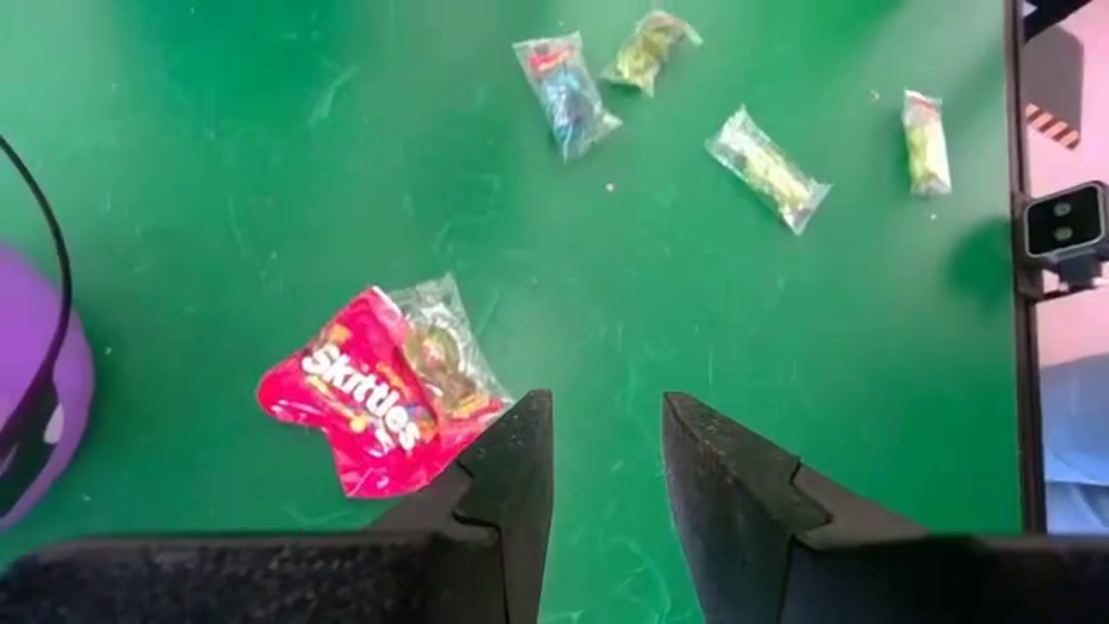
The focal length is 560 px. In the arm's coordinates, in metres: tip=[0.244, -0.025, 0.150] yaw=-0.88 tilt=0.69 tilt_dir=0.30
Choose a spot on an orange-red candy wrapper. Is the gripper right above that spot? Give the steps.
Orange-red candy wrapper: pixel (390, 383)
Where the gripper would land: (479, 451)
Gap right in the picture ~ -0.041 m
Gap up in the picture ~ 0.026 m
Picture right, in the arm's axes = (cos(yaw), sin(yaw)) = (cos(-0.88), sin(-0.88)) = (0.637, -0.771)
Picture up, in the arm's axes = (-sin(yaw), cos(yaw)) = (0.771, 0.637)
Move = gap right * picture right + gap up * picture up = -0.041 * (0.637, -0.771) + 0.026 * (0.771, 0.637) = (-0.006, 0.048) m
New position = tip + move = (0.244, -0.025) + (-0.006, 0.048) = (0.238, 0.023) m
Length of the move = sqrt((-0.006)**2 + 0.048**2) = 0.048 m
Lined up (within 0.02 m)? 0.048 >= 0.02, so no
